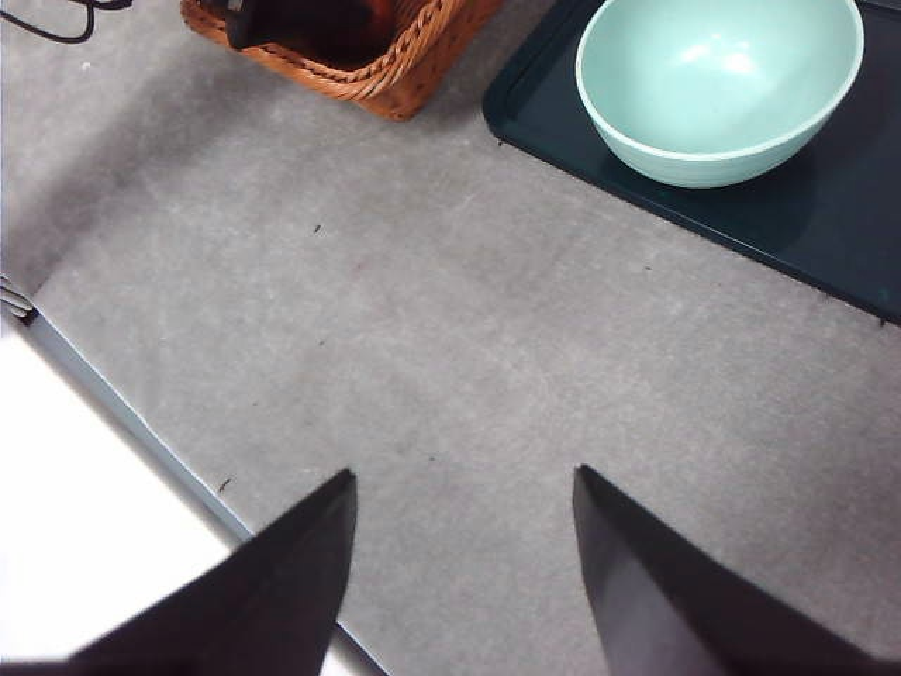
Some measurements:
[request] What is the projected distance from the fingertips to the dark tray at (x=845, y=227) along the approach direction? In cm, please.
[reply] 18.9cm
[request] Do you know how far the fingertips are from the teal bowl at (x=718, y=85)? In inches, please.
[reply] 12.0in
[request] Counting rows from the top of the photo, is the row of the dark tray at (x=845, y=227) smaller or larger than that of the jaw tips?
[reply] Smaller
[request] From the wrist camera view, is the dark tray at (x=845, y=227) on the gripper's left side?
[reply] No
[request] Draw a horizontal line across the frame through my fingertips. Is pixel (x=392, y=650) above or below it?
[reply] Below
